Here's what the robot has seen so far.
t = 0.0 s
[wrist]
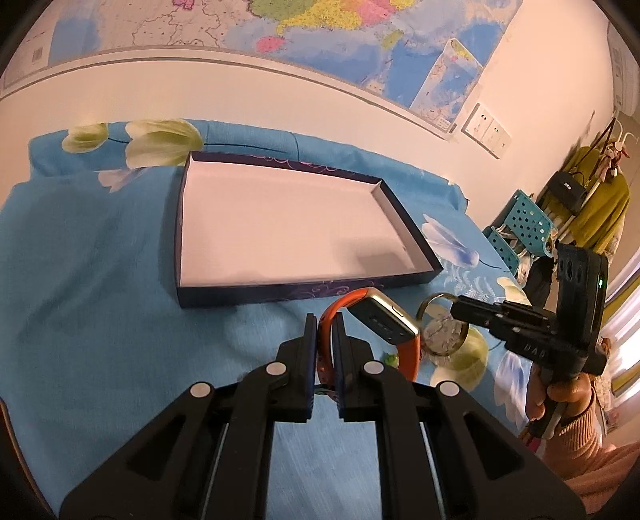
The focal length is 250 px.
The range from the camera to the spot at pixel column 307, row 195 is 12.6 inches.
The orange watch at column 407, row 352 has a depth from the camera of 5.3 inches.
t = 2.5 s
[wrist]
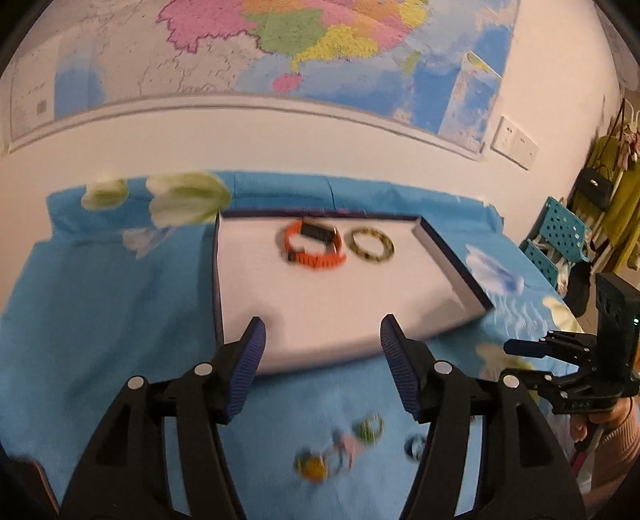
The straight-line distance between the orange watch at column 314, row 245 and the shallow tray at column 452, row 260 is 7.6 inches.
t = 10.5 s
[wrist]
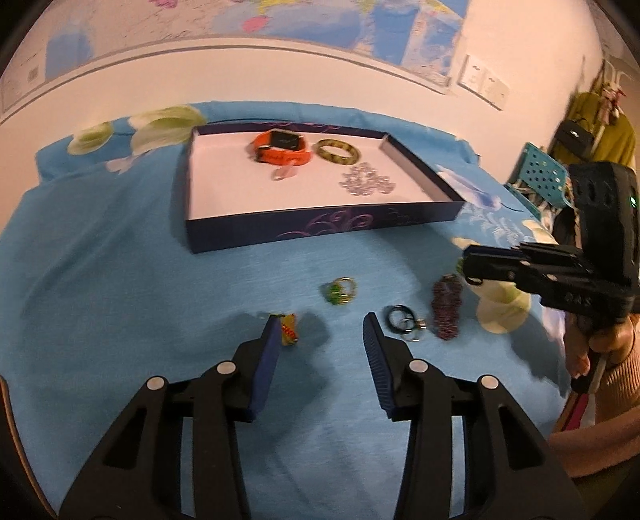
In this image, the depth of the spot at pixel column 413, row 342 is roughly 6.0 inches.
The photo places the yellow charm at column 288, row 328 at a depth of 5.4 inches.
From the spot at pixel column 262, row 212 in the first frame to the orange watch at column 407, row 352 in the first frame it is 8.2 inches.
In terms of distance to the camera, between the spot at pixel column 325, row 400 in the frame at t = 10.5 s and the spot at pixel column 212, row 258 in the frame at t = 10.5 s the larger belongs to the spot at pixel column 212, row 258 in the frame at t = 10.5 s.
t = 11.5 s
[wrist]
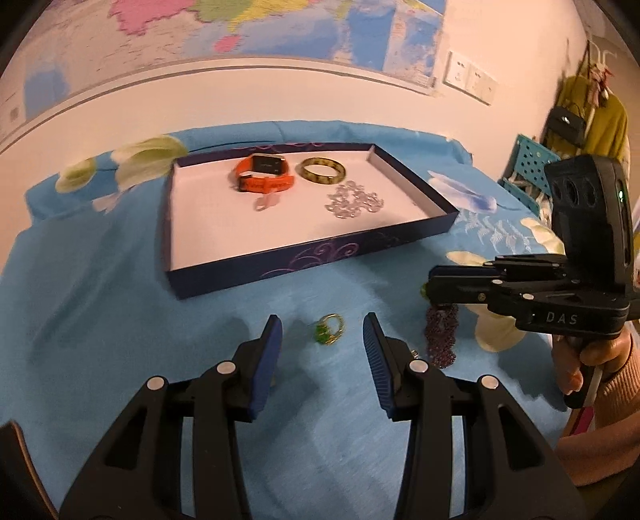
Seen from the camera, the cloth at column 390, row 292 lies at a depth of 7.7 inches.
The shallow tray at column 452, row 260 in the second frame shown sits 12.2 inches from the camera.
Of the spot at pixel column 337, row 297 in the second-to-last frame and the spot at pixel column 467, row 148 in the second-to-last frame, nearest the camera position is the spot at pixel column 337, row 297 in the second-to-last frame.
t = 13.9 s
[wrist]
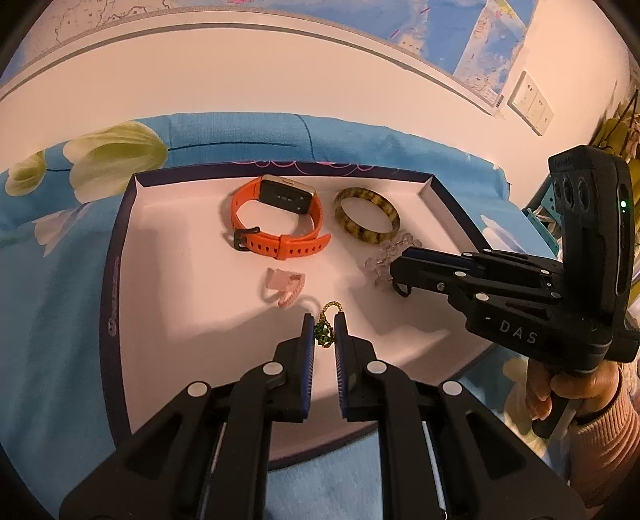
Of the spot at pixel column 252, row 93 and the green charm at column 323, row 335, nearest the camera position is the green charm at column 323, row 335.
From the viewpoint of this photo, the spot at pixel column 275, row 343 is 5.0 inches away.
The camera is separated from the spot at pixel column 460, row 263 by 5.8 inches.
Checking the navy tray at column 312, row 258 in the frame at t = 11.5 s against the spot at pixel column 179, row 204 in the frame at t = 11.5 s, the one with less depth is the navy tray at column 312, row 258 in the frame at t = 11.5 s.
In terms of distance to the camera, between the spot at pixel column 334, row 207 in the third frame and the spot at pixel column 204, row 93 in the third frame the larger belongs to the spot at pixel column 204, row 93 in the third frame.
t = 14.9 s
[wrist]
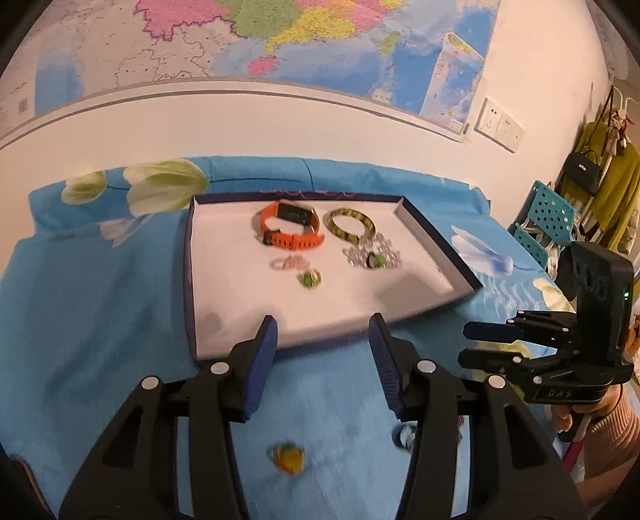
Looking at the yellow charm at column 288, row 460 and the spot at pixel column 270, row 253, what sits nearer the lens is the yellow charm at column 288, row 460.
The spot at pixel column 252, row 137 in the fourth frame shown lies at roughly 13.0 inches from the camera.
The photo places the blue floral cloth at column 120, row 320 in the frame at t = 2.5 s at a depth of 6.2 inches.
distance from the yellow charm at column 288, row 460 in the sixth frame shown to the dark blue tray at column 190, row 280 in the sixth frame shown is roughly 5.8 inches
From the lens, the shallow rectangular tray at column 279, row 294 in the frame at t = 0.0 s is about 7.7 inches away.
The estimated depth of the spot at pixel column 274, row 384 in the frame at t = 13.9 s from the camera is 2.8 inches.
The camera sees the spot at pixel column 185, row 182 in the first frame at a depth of 9.0 inches.
